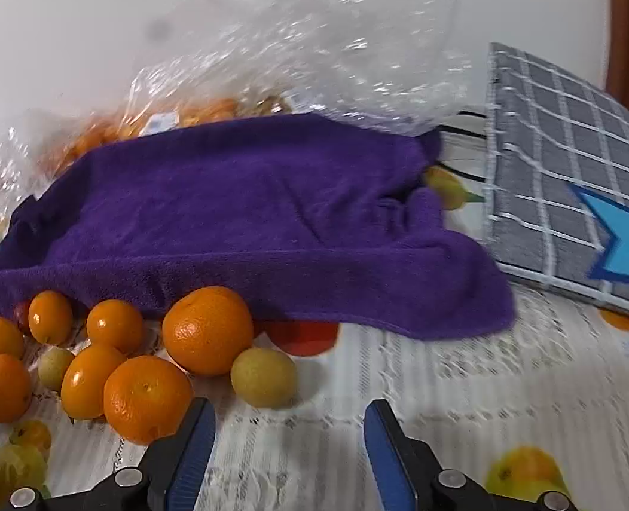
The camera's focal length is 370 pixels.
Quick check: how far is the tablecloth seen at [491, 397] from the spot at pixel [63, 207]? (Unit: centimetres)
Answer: About 37 centimetres.
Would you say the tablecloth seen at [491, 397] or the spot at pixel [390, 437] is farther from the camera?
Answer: Farther: the tablecloth seen at [491, 397]
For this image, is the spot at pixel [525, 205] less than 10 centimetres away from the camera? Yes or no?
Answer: No.
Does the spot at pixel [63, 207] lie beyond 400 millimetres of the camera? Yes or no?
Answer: No.
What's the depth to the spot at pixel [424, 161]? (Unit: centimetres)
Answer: Roughly 24 centimetres from the viewpoint.
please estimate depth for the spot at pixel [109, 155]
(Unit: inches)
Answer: It's roughly 14 inches from the lens.
